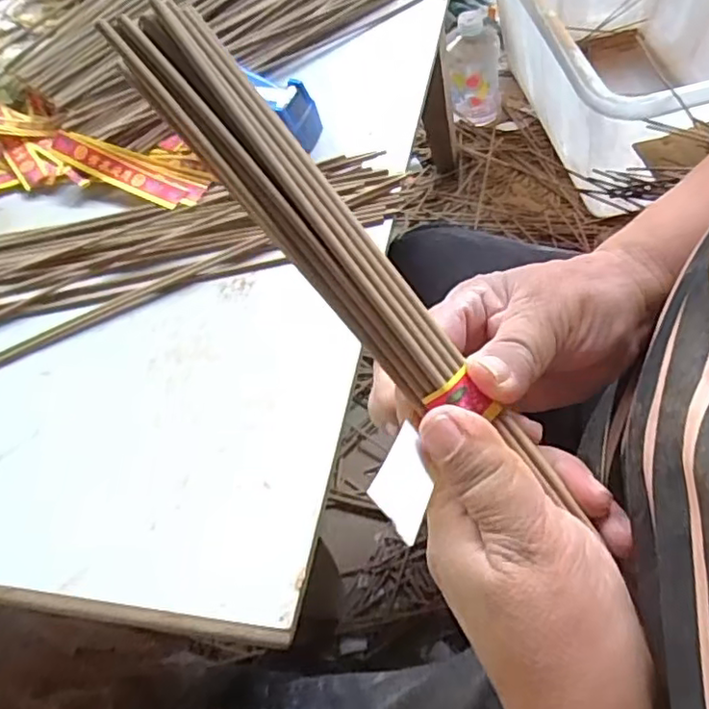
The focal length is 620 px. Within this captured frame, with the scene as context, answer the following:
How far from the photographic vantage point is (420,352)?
210 mm

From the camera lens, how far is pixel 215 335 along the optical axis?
429 millimetres

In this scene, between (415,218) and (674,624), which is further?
(415,218)

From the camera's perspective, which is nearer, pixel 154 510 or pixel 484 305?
pixel 484 305

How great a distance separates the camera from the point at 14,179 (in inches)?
20.64

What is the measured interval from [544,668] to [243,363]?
0.278 meters

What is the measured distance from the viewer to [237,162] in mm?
201

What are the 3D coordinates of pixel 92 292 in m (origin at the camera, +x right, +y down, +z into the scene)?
(-0.176, -0.048, 0.466)

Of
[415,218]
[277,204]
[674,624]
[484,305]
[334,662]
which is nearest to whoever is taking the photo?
[674,624]

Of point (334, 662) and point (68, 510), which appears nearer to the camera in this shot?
point (68, 510)

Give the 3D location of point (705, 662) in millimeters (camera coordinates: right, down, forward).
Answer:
(91, 78, 161)

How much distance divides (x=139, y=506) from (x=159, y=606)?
55 mm

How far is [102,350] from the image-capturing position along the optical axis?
44.7 centimetres

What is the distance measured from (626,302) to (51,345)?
37.2cm

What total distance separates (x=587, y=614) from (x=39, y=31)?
694 mm

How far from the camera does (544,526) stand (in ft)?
0.629

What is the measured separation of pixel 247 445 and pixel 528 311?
8.54 inches

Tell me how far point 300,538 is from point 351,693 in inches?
3.35

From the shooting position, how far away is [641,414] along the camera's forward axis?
0.686 feet

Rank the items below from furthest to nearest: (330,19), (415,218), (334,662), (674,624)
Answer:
1. (415,218)
2. (334,662)
3. (330,19)
4. (674,624)

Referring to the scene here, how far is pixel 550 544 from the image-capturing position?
189 millimetres

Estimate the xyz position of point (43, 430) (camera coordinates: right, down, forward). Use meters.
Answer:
(-0.184, 0.040, 0.432)

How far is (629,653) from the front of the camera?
0.586 ft
